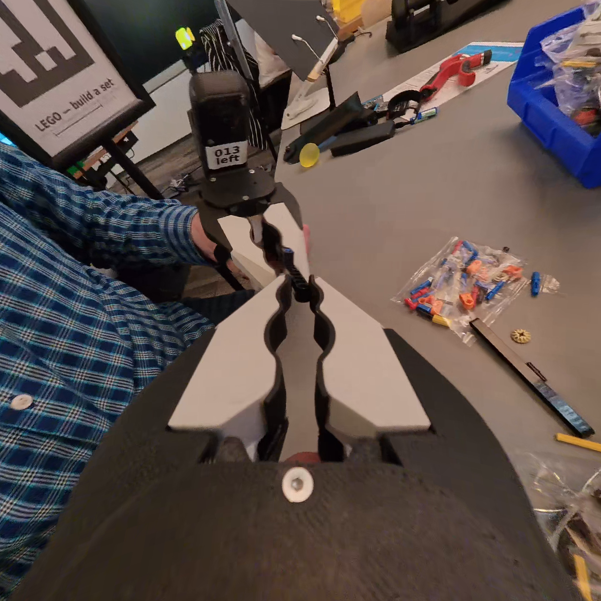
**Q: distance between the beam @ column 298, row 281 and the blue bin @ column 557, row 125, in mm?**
~353mm.

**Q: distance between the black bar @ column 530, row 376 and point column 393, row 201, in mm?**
~290mm.

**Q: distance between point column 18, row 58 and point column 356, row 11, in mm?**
~1492mm.

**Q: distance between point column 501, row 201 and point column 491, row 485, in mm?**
~368mm.

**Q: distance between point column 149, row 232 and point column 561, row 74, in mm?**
~543mm.

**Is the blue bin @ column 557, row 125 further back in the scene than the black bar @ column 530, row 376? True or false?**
True.

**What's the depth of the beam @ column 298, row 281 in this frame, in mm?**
~149mm.

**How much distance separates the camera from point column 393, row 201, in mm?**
~398mm.

